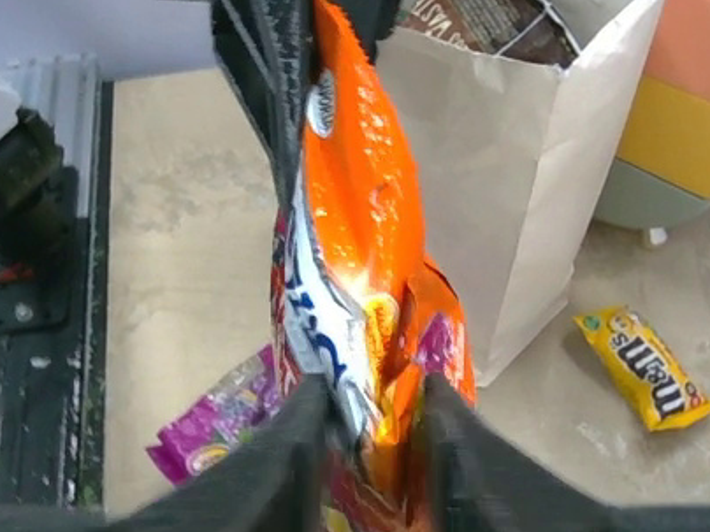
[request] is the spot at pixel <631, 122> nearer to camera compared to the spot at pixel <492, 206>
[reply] No
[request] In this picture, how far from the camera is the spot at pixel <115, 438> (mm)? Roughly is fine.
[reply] The picture puts the spot at pixel <115, 438> at a depth of 536 millimetres.
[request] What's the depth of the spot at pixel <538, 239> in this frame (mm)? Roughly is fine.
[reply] The distance from the camera to the spot at pixel <538, 239> is 430 millimetres.
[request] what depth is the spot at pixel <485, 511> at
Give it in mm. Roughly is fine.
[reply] Looking through the camera, the spot at pixel <485, 511> is about 73 millimetres away.
